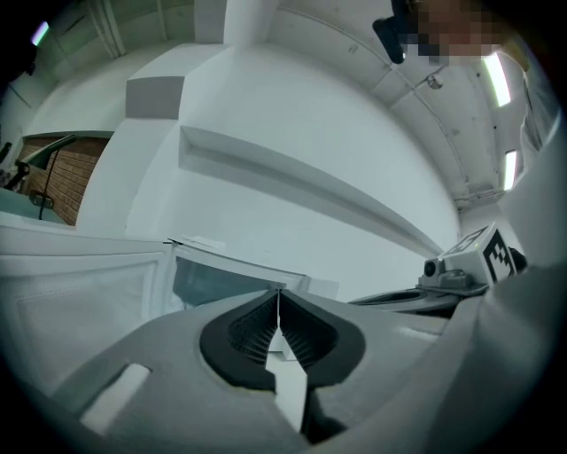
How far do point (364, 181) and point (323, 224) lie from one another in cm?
37.6

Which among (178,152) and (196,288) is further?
(178,152)

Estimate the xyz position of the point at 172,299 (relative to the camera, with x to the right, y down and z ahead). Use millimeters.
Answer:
(-320, 221, 295)

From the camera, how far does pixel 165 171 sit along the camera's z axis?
49.0 cm

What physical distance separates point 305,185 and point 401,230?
109.3 cm

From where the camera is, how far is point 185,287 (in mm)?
402

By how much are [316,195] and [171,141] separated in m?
0.83

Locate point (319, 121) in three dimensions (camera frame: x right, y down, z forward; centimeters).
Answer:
(23.2, -64.0, 69.7)

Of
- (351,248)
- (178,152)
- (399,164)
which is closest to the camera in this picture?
(178,152)

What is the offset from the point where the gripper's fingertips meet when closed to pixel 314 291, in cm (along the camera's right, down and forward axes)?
(7.3, 11.8, 20.3)

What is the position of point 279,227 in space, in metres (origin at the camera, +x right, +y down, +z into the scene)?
(-0.014, 0.020, 0.706)

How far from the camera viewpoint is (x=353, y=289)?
0.79 m

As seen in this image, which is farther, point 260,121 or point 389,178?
point 389,178

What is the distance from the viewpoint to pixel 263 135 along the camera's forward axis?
0.57 meters

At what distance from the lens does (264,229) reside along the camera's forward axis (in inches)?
26.86

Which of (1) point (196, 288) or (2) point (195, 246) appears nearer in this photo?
(2) point (195, 246)

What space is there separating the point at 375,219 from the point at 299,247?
69.6 centimetres

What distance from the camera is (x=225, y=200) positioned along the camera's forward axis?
0.65 metres

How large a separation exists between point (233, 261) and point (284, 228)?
0.44 metres

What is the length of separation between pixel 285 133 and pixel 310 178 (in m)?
0.28

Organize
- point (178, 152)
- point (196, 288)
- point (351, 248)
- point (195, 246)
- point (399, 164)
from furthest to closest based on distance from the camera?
point (399, 164) → point (351, 248) → point (178, 152) → point (196, 288) → point (195, 246)

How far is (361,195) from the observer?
0.75 meters

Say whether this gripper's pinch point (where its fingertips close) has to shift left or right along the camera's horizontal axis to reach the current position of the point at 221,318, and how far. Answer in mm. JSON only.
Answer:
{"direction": "left", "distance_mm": 39}

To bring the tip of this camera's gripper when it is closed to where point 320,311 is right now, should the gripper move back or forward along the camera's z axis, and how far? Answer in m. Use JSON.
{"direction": "back", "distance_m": 0.044}

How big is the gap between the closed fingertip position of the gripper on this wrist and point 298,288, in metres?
0.25

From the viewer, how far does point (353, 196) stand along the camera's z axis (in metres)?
0.79

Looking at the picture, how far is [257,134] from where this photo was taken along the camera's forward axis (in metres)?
0.56
